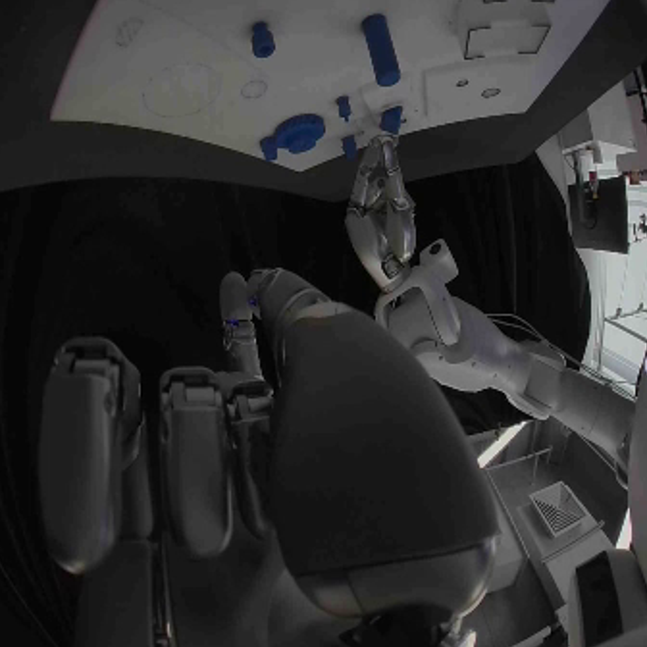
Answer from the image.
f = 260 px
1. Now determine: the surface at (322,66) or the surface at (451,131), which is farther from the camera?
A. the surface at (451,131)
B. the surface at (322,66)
A. the surface at (451,131)
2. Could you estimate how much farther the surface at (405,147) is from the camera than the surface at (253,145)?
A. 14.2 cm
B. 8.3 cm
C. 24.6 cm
A. 14.2 cm
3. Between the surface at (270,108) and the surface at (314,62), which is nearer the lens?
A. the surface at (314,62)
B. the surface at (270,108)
A. the surface at (314,62)
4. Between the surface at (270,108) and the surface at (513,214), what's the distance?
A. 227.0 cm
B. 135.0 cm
B. 135.0 cm
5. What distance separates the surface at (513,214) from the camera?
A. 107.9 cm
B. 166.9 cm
A. 107.9 cm
